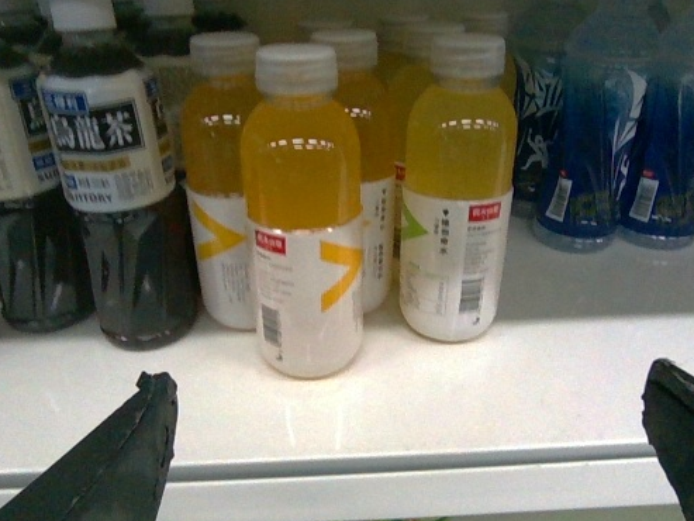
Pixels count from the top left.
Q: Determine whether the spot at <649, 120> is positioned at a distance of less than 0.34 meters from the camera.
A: No
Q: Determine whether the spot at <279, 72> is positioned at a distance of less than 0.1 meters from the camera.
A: No
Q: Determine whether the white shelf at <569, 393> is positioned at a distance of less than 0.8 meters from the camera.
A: Yes
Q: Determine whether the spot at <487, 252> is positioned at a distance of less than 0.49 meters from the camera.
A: Yes
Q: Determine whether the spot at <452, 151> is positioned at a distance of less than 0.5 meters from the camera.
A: Yes
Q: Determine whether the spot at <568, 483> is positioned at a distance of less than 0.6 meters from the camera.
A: Yes
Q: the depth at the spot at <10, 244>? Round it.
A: Roughly 0.35 meters
